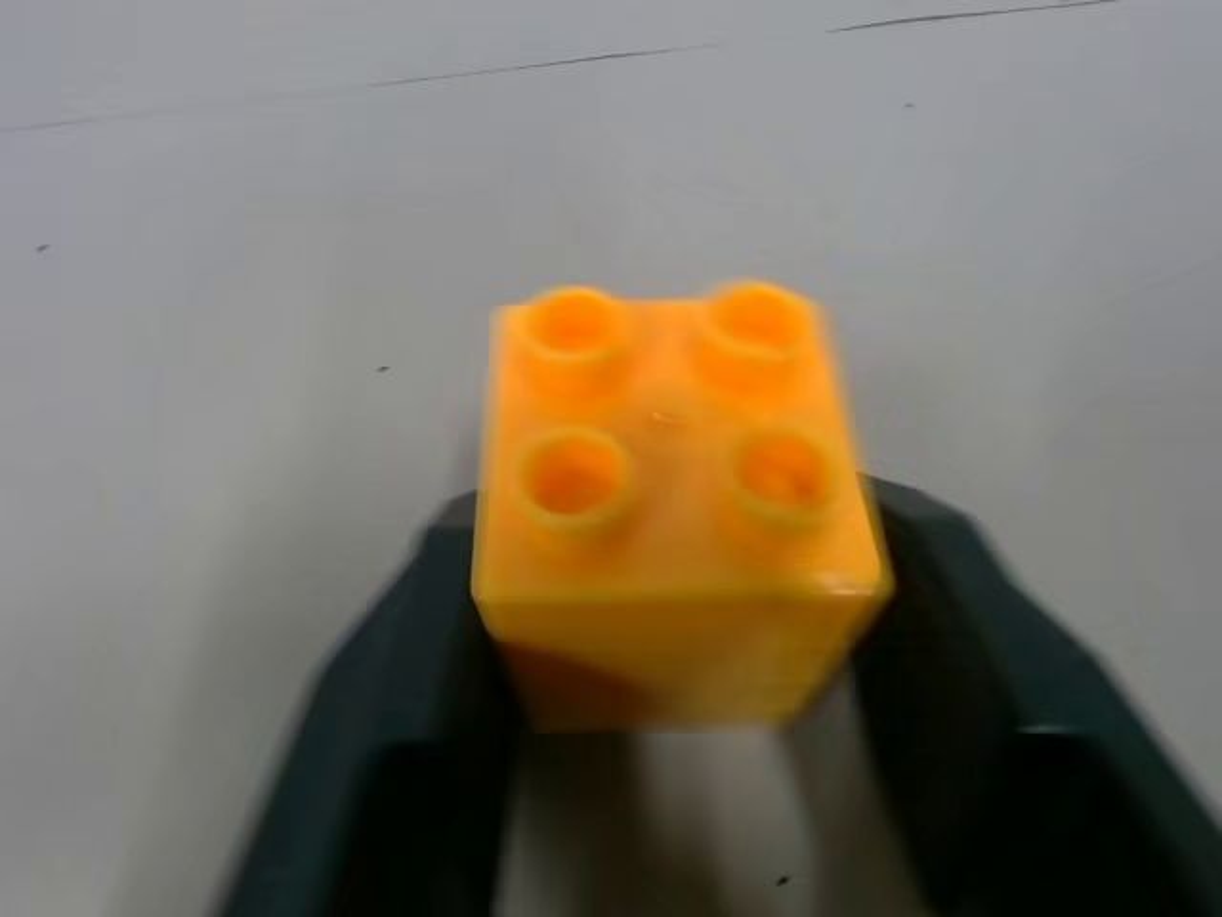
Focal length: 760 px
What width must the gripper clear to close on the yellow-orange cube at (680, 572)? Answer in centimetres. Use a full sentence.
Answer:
A gripper closing on the yellow-orange cube at (680, 572) needs an opening of about 3.6 centimetres.
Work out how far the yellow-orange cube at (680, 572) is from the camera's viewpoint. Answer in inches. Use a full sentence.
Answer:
The yellow-orange cube at (680, 572) has a depth from the camera of 2.6 inches.
